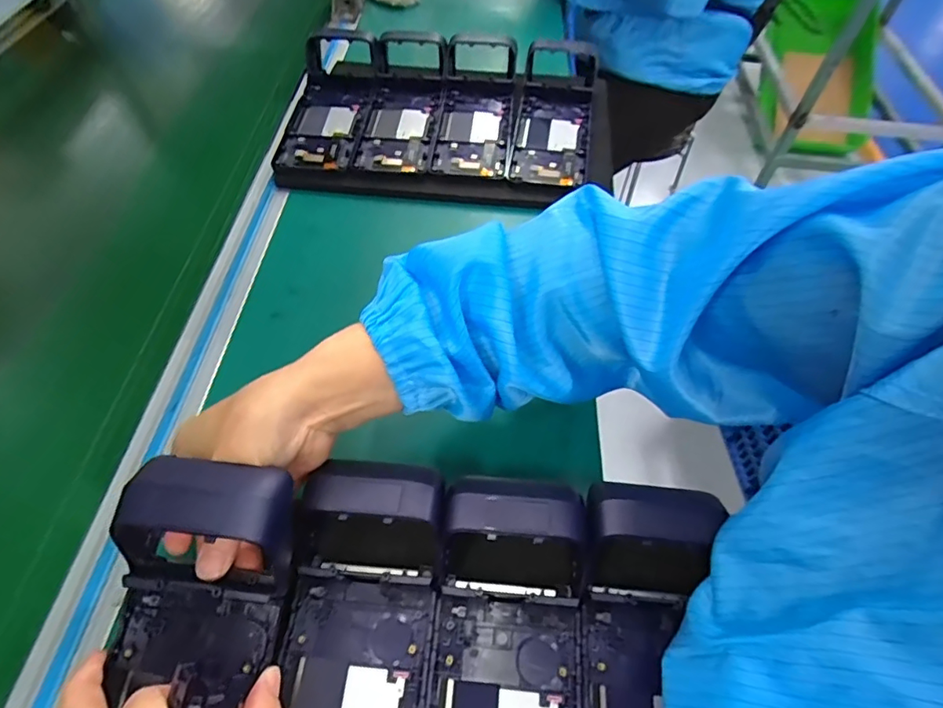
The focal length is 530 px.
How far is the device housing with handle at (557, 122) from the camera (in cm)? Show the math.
Edge pixels: (563, 41), (546, 185)
Real size ≈ 15.8 cm
Size in pixels = √((563 − 546)² + (185 − 41)²) = 145 px
Depth = focal length × real size ÷ size in pixels = 530 × 15.8 ÷ 145 = 57.8 cm
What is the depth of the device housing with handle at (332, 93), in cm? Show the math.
Edge pixels: (350, 30), (311, 170)
Real size ≈ 16.2 cm
Size in pixels = √((350 − 311)² + (170 − 30)²) = 145 px
Depth = focal length × real size ÷ size in pixels = 530 × 16.2 ÷ 145 = 59.2 cm
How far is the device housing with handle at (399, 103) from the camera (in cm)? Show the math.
Edge pixels: (417, 32), (389, 173)
Real size ≈ 15.9 cm
Size in pixels = √((417 − 389)² + (173 − 32)²) = 144 px
Depth = focal length × real size ÷ size in pixels = 530 × 15.9 ÷ 144 = 58.5 cm
